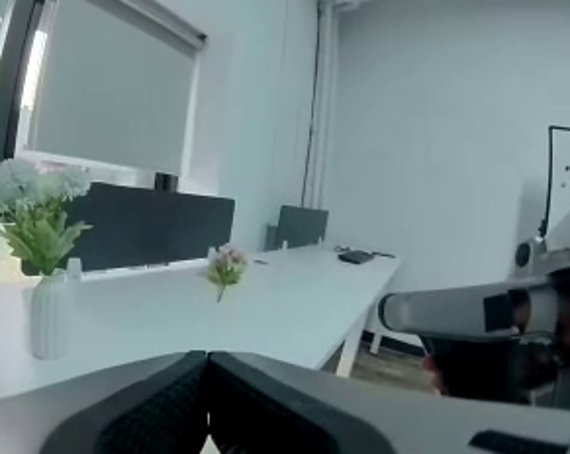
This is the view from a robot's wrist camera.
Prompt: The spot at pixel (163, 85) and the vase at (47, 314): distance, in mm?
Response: roughly 1058 mm

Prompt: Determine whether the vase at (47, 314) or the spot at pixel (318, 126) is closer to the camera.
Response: the vase at (47, 314)

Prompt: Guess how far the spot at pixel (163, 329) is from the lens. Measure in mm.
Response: roughly 506 mm

